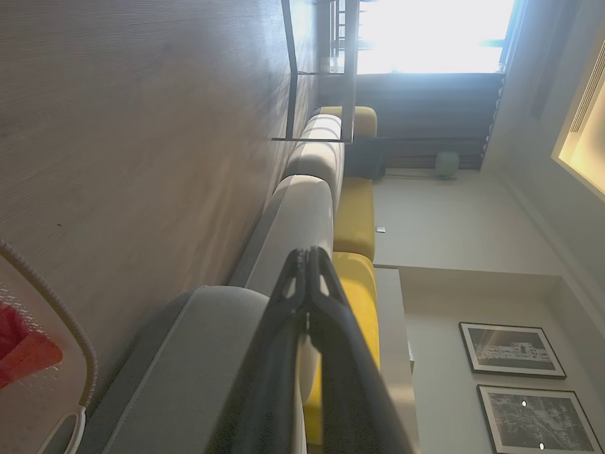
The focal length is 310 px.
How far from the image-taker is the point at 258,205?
1.56m

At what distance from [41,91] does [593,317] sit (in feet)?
10.16

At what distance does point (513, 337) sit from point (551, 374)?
1.139 feet

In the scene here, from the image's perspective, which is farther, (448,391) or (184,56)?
(448,391)

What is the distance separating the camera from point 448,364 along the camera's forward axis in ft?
7.67

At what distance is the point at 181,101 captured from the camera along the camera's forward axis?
872 millimetres

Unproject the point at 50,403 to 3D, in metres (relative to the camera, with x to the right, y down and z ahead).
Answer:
(-0.328, 0.230, 0.405)

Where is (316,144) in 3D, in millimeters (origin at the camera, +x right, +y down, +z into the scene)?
(92, -583, 2152)

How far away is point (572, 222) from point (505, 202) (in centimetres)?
82.3

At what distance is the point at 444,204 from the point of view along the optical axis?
3.29 meters

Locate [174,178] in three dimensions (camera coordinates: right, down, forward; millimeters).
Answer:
(-356, -137, 864)

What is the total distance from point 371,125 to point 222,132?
2062 mm

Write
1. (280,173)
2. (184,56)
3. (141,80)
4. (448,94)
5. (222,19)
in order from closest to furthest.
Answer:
1. (141,80)
2. (184,56)
3. (222,19)
4. (280,173)
5. (448,94)

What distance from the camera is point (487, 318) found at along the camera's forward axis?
8.570 ft

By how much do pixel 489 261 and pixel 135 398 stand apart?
9.180 ft

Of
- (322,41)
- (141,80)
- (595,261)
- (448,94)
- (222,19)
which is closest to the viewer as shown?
(141,80)

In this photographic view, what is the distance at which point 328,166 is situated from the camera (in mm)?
1978

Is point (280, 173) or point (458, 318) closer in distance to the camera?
point (280, 173)

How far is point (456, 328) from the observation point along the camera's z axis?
2585 mm

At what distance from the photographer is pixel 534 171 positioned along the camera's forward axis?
3.19 metres

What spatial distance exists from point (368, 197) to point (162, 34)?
2.15 m

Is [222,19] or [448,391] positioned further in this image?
[448,391]

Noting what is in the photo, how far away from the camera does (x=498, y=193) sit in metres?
3.48
